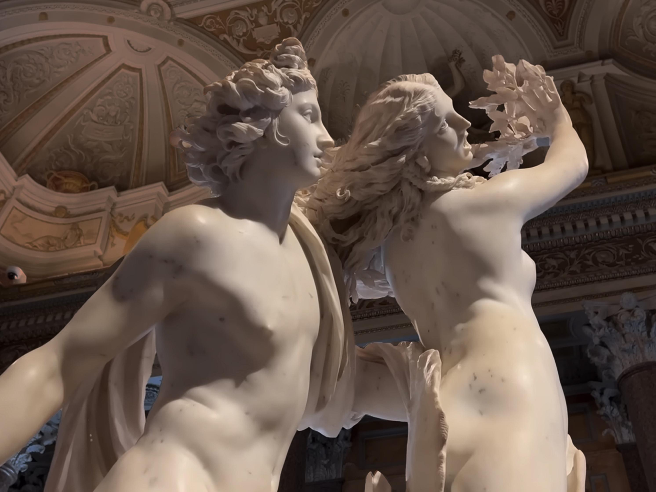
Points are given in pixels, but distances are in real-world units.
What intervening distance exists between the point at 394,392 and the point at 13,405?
87 centimetres

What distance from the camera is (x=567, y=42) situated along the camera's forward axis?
7.64m

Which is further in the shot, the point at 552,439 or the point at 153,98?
the point at 153,98

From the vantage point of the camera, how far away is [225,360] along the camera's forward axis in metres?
1.30

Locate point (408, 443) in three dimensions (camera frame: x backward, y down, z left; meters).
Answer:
(-1.46, 0.41, -0.17)

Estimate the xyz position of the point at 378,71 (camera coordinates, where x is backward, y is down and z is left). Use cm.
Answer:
(-838, -209, -60)

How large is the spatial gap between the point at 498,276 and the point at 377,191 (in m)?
0.37

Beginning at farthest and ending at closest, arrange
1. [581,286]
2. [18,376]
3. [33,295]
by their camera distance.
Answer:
[33,295], [581,286], [18,376]

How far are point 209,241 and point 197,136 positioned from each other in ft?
0.96

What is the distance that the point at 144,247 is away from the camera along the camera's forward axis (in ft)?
4.42

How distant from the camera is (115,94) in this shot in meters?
9.12

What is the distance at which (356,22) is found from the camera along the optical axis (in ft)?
26.6

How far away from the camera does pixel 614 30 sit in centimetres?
768

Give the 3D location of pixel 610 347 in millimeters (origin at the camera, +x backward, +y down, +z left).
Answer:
(-5703, 835, -2327)

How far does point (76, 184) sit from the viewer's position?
9.37m

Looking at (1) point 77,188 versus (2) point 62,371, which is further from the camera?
(1) point 77,188

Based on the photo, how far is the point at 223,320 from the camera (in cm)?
132

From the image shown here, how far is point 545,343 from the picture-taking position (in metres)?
1.52

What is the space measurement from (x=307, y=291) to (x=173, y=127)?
7.94 meters

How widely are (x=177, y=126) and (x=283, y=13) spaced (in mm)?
2110

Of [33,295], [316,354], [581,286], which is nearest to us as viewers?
[316,354]

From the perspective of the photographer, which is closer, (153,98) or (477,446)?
(477,446)

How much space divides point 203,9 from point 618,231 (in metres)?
5.36
